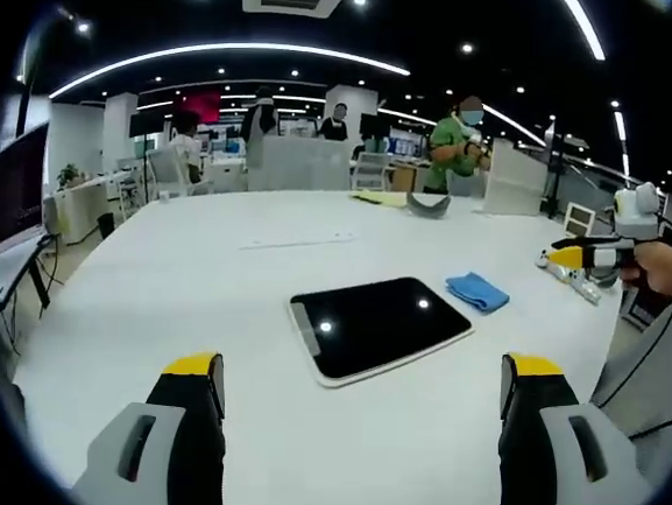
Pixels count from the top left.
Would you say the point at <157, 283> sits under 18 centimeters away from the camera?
no
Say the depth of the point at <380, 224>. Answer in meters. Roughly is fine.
The camera is 0.73 meters from the point at <380, 224>.
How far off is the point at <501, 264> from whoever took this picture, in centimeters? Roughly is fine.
52 centimeters from the camera.
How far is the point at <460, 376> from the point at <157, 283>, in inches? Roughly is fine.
Straight line: 19 inches.
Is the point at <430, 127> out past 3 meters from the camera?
yes
